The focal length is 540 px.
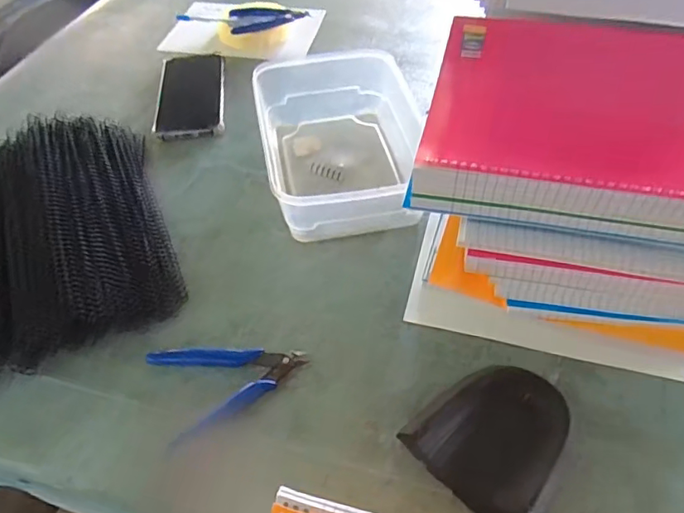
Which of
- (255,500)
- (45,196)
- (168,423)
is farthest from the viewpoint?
(45,196)

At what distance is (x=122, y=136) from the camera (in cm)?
60.9

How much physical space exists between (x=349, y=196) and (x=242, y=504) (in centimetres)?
24.4

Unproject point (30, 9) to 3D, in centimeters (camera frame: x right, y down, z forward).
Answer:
(-80.6, -63.9, 139.0)

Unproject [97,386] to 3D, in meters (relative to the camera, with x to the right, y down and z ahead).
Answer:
(-0.190, 0.102, 0.418)

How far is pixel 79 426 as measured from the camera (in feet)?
1.317

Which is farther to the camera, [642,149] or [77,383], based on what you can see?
[642,149]

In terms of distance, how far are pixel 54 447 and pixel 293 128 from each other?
0.407 meters

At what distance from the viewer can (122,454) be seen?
38.5 centimetres

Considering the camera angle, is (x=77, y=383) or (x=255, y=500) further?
(x=77, y=383)

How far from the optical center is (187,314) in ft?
1.517

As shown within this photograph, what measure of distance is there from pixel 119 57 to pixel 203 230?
0.392 metres

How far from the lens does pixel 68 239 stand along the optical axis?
480 mm

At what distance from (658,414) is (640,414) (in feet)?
0.042

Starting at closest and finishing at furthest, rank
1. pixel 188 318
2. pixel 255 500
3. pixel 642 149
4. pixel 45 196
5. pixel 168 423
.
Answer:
pixel 255 500
pixel 168 423
pixel 188 318
pixel 45 196
pixel 642 149

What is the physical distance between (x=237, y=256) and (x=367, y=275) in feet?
0.403

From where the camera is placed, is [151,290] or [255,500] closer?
[255,500]

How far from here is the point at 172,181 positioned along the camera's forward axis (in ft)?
1.883

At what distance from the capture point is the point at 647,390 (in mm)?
409

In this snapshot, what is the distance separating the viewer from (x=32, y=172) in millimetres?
533

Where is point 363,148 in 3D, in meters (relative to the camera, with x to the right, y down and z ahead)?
(0.023, -0.120, 0.597)

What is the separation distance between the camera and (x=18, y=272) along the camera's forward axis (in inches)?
18.18

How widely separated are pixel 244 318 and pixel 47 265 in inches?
6.99
